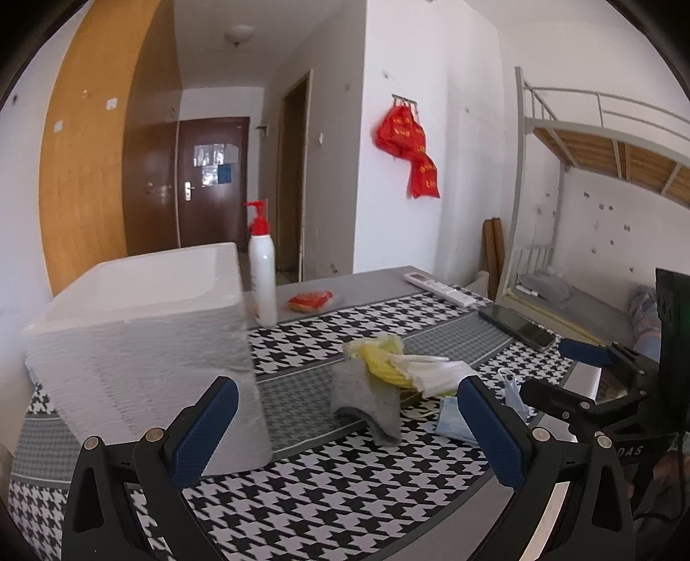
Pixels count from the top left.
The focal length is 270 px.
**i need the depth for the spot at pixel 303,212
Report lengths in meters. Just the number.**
2.14

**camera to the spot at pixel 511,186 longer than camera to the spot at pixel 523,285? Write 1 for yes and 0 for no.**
1

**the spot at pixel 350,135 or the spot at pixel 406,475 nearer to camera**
spot at pixel 406,475

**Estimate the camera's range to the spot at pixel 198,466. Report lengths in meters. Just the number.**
0.07

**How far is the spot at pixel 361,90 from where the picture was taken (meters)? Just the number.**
1.18

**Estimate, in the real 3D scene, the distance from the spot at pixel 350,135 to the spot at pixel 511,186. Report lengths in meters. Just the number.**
1.73

